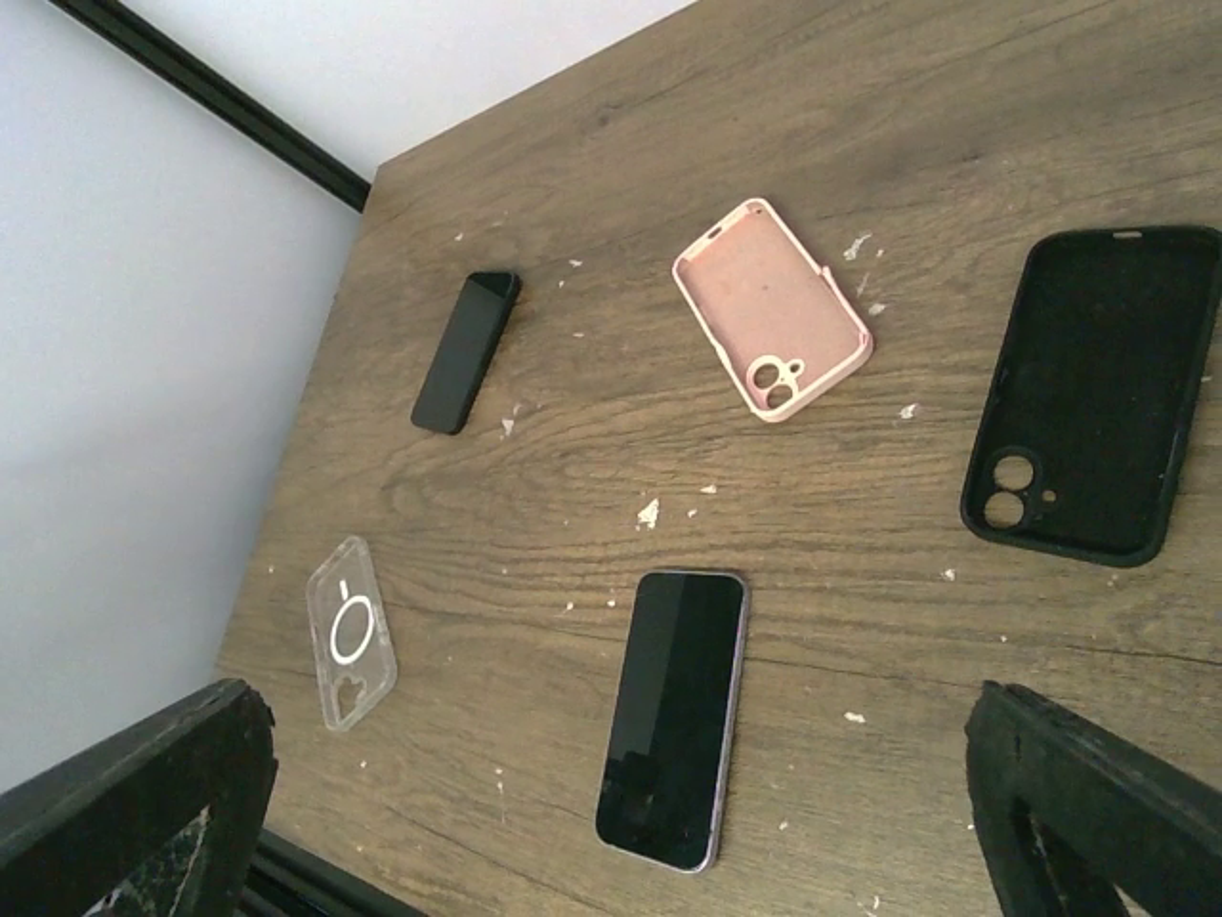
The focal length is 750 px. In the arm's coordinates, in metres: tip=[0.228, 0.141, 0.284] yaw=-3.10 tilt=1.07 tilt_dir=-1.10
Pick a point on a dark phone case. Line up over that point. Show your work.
Dark phone case: pixel (1096, 381)
Spot straight below the gripper: (1045, 810)
Offset right in the image ~ 0.063 m
Offset up in the image ~ 0.167 m
Image right, in the arm's axes = (cos(yaw), sin(yaw)) = (cos(-3.10), sin(-3.10)) = (-0.999, -0.042)
Image up, in the arm's axes = (-sin(yaw), cos(yaw)) = (0.042, -0.999)
Move = offset right * image right + offset up * image up = 0.063 * (-0.999, -0.042) + 0.167 * (0.042, -0.999) = (-0.056, -0.169) m
New position = tip + move = (0.228, 0.141) + (-0.056, -0.169) = (0.172, -0.028) m
Length of the move = sqrt((-0.056)**2 + (-0.169)**2) = 0.178 m
Lined up already (within 0.02 m)? 0.178 >= 0.02, so no
